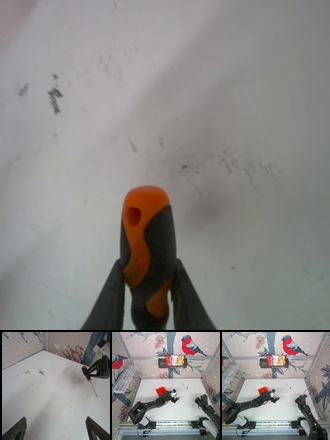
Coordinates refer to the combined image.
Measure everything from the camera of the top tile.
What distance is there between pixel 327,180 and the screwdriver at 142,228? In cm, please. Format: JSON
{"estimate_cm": 14}
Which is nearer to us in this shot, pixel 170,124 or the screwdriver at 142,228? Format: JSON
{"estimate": "screwdriver at 142,228"}
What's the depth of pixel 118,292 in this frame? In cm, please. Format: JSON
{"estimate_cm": 7}
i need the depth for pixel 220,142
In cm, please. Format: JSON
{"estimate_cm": 17}
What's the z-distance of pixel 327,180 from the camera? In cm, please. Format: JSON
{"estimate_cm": 14}
